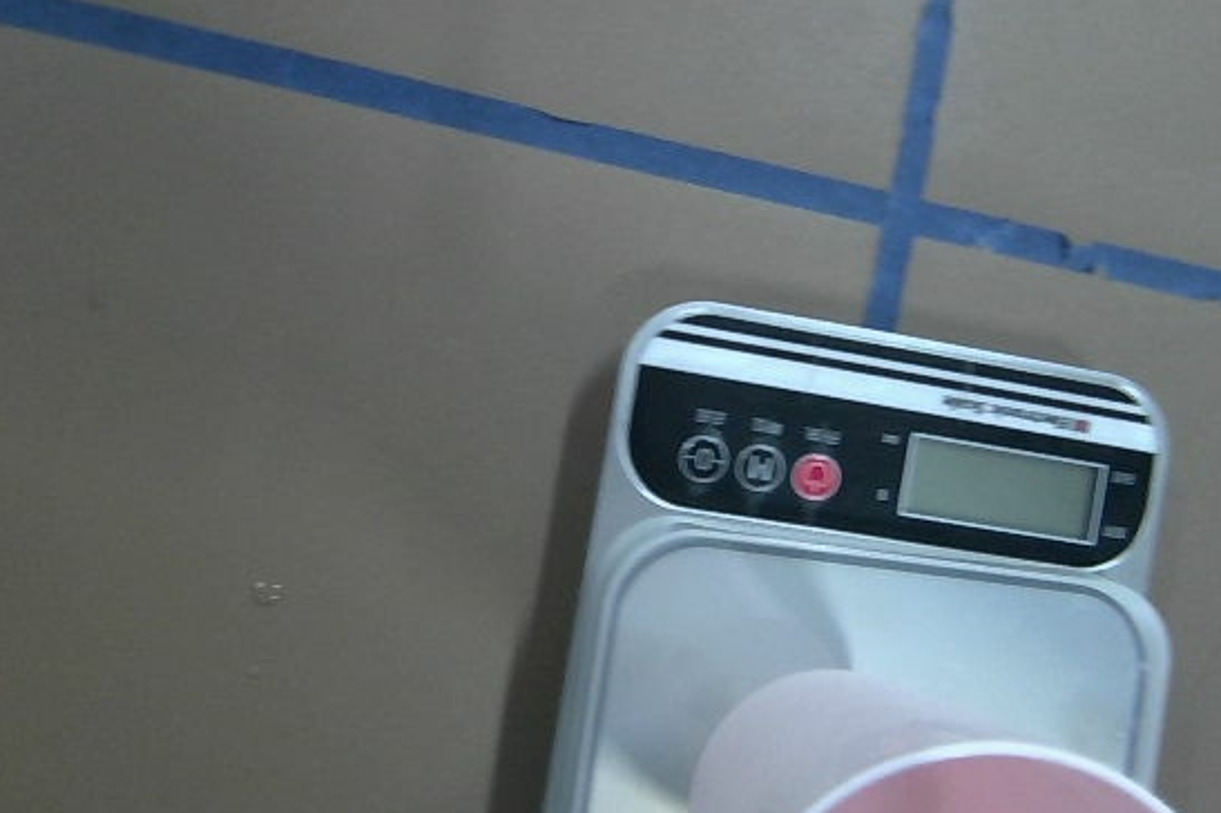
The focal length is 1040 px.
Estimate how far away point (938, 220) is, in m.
0.286
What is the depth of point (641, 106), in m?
0.273
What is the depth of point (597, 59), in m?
0.271
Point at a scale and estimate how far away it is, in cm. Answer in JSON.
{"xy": [925, 517], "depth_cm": 26.5}
